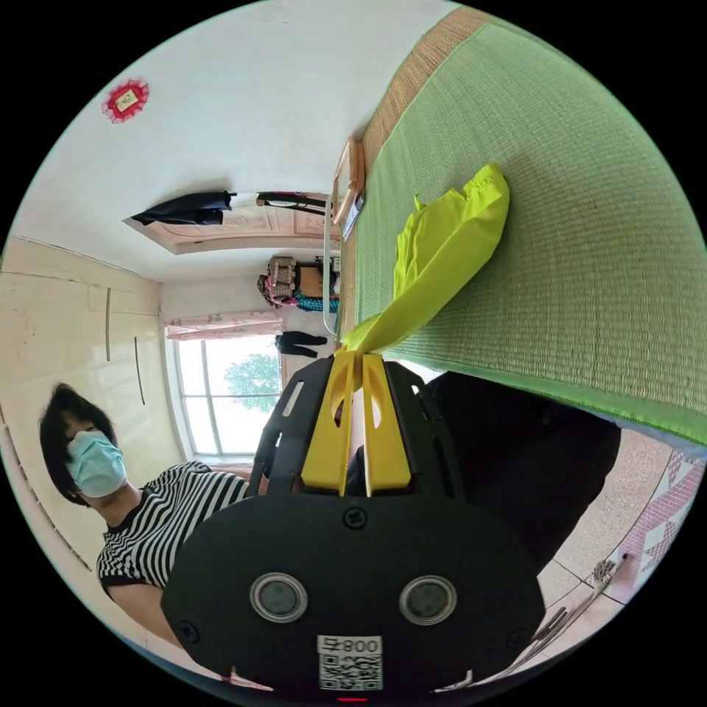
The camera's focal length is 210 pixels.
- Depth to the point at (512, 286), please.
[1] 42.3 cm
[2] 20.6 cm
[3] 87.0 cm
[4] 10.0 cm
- 2
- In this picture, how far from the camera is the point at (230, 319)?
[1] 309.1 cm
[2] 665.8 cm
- 1
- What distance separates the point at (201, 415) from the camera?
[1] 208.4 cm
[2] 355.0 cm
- 2
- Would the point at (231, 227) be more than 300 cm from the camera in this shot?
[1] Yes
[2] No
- 2
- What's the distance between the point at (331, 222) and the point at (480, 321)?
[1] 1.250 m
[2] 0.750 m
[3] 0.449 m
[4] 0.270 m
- 1
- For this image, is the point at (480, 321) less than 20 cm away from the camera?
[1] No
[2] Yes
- 1
